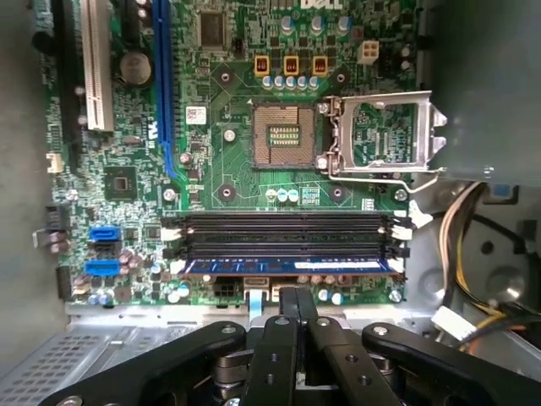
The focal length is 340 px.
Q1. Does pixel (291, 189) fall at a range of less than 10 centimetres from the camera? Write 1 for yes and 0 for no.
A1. 0

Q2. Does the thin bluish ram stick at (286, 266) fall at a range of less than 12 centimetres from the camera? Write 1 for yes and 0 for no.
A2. 0

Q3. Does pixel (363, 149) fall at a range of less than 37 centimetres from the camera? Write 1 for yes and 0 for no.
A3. 1

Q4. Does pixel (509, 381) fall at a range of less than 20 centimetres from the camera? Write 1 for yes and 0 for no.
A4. 1

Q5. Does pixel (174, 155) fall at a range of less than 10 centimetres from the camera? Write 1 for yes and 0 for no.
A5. 0

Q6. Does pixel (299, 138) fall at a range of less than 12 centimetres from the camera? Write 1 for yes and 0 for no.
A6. 0

